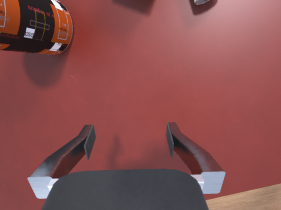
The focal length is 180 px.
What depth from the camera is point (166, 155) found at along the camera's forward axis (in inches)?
9.46

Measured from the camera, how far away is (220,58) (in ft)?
0.646

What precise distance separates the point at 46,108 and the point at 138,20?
0.652 feet

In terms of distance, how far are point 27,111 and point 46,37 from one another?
0.155 metres

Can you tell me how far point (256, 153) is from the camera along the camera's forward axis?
206 millimetres

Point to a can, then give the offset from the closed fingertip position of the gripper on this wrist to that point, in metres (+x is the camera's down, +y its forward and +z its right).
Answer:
[34, 26], offset (-0.107, 0.024, -0.103)

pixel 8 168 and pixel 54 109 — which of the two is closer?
pixel 54 109

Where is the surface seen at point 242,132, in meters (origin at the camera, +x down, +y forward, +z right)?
(0.032, 0.205, 0.119)

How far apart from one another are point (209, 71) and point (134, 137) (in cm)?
13.0

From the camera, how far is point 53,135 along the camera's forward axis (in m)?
0.295

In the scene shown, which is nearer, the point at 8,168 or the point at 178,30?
the point at 178,30

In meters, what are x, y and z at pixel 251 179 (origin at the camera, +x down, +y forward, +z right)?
(0.091, 0.213, 0.135)

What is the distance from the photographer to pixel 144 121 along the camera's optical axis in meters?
0.240

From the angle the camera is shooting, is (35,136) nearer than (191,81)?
No

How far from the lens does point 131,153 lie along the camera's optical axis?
0.840 ft

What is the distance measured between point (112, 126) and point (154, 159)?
77mm

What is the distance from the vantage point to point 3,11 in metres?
0.154

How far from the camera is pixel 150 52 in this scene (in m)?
0.219
